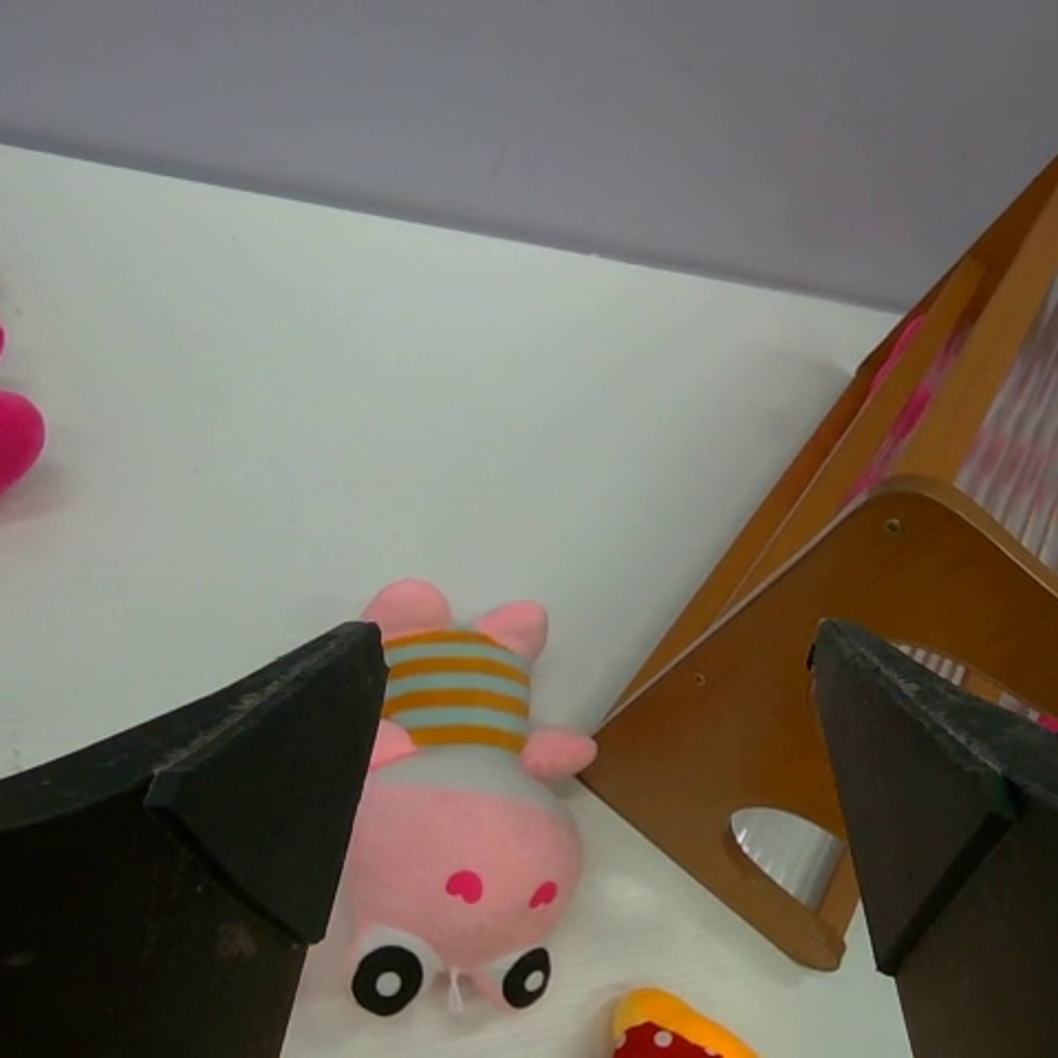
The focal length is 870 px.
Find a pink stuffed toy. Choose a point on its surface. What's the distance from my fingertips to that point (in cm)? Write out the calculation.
Where the fingertips would meet: pixel (598, 635), depth ≈ 14.9 cm
Pink stuffed toy: pixel (466, 849), depth ≈ 36.5 cm
Ahead = object depth − fingertip depth = 36.5 − 14.9 = 21.6 cm
Right of the fingertips ≈ -6.5 cm
Down from the fingertips ≈ 11.5 cm
Straight-line distance = √(ahead² + right² + down²) = √(21.6² + (-6.5)² + 11.5²) = 25.3 cm
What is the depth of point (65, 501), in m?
0.45
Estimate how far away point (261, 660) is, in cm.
45.4
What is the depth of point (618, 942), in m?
0.46
